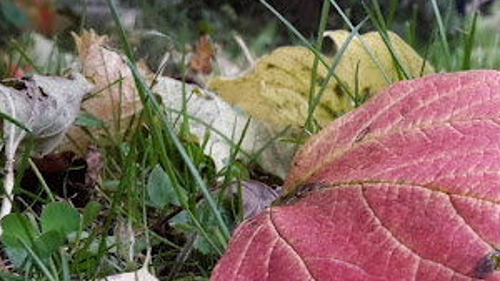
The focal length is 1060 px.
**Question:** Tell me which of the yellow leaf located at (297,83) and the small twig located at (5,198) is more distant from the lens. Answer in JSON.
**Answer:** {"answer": "yellow leaf"}

